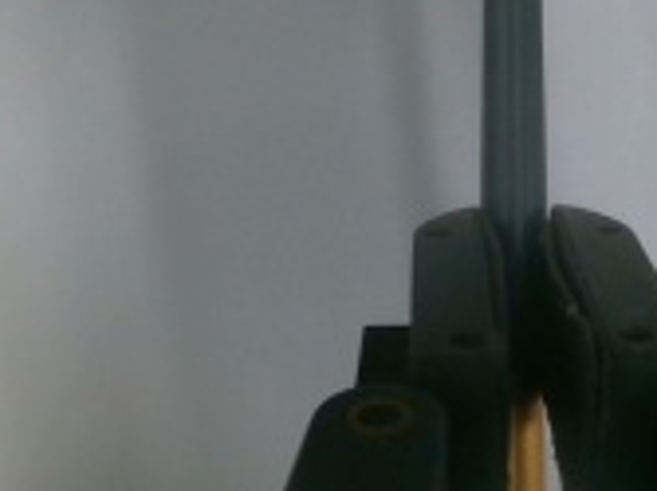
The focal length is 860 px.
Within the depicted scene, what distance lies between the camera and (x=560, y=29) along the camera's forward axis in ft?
0.57

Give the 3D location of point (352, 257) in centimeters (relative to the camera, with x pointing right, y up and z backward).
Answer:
(0.5, -0.2, -17.8)

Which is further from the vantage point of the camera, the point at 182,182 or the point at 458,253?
the point at 182,182

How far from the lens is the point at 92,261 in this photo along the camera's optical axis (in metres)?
0.19

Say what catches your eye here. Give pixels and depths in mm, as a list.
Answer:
- board (513, 13): 100 mm

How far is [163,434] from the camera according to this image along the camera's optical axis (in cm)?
18.2

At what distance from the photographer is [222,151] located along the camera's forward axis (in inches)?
7.34

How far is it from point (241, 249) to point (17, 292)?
5.0cm

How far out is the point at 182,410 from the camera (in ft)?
0.60

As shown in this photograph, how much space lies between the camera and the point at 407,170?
177 mm

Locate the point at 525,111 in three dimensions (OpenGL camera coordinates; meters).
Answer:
(0.024, 0.016, -0.101)

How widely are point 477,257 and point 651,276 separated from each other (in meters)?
0.02

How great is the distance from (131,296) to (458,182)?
0.238ft

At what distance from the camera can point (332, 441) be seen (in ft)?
0.23

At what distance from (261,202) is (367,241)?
0.02 m

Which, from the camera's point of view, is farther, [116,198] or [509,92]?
[116,198]

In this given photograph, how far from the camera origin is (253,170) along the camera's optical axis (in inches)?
7.26

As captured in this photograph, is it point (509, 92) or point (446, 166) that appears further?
point (446, 166)
